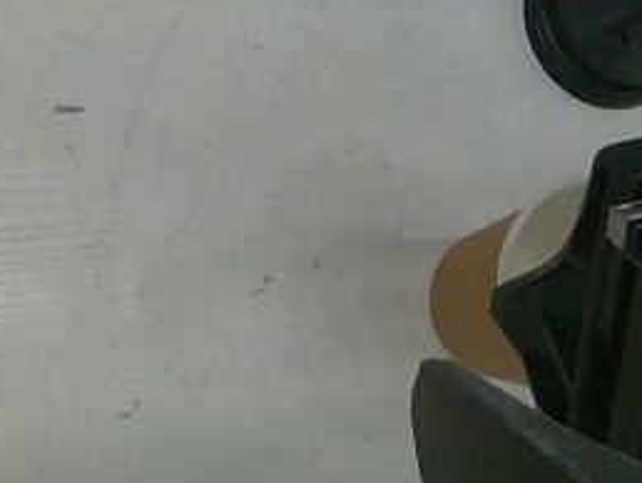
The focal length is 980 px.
(1) Is pixel (610,75) less than 840 millimeters away from where the picture was taken?
Solution: Yes
(2) Is pixel (431,389) less than 300 millimeters away from where the picture was taken?
Solution: Yes
(3) Is pixel (459,16) less than 300 millimeters away from where the picture was taken?
Solution: No
(4) Is pixel (640,215) less than 500 millimeters away from where the picture was taken?
Solution: Yes
(5) Is pixel (374,419) less than 600 millimeters away from where the picture was taken?
Solution: Yes
(6) Is pixel (70,466) less than 270 millimeters away from where the picture was taken?
Solution: No
(7) From where this photo was taken, how far away is pixel (566,8)? Answer in mm.
Solution: 484
(8) Measure pixel (431,389) to pixel (459,16), straight line. Answer in mm.
Solution: 366
